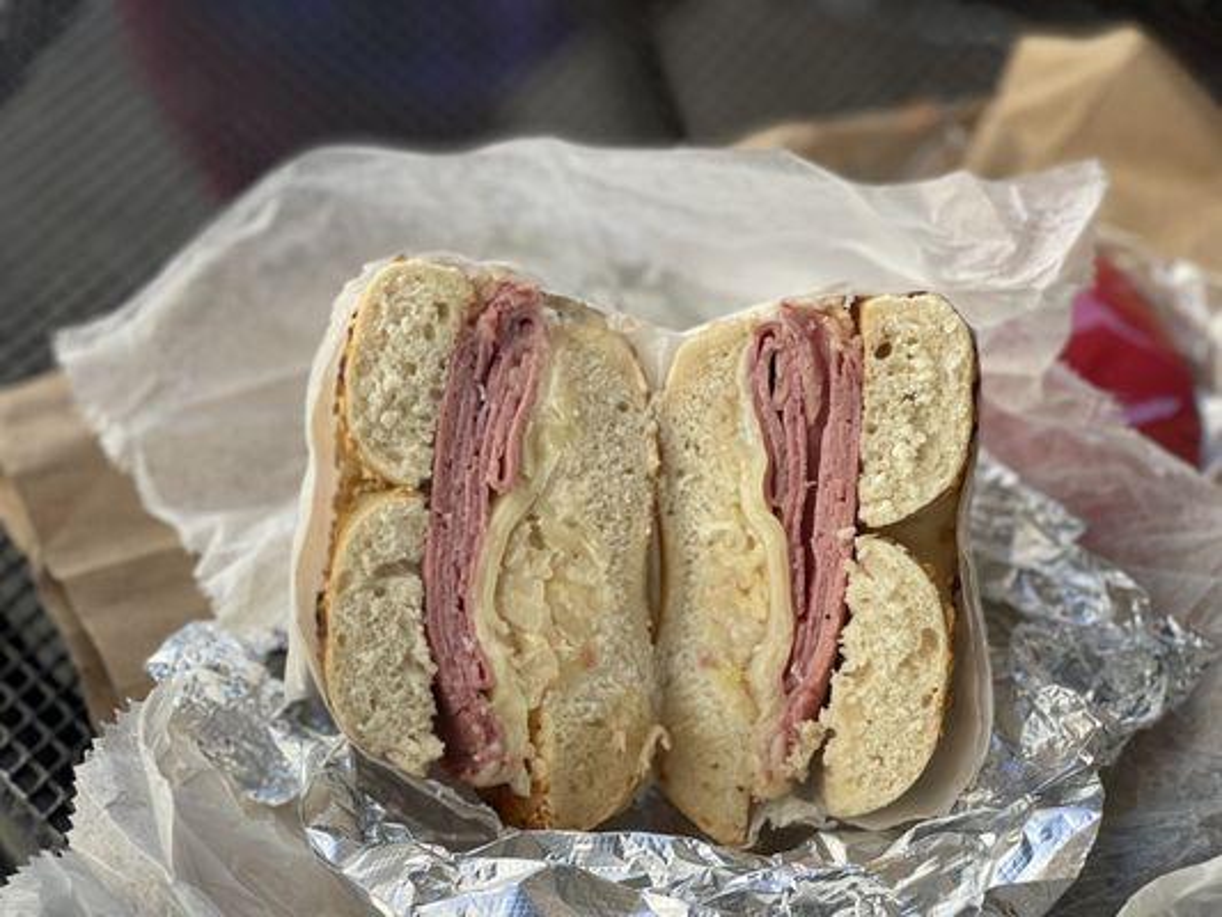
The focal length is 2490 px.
What is the depth value of the sandwich cut in half at (484, 539)? In centimetres, please. Answer in JSON. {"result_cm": 46.6}
How far away from the viewer does the red plastic object sit? In centimetres, please. Answer in JSON. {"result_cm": 60.1}
Tell me if pixel (732, 184) is beyond 30 centimetres from the camera. Answer in JSON. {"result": true}
Depth to pixel (1188, 698), please. In centimetres, please. Answer in JSON. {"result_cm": 51.0}
Estimate how far from the lens pixel (30, 42) is. In centimetres, please. Answer in JSON. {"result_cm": 67.3}
Please tell me the depth of pixel (753, 494) as seen from the camera. In centimetres, please. Answer in JSON. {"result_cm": 47.1}
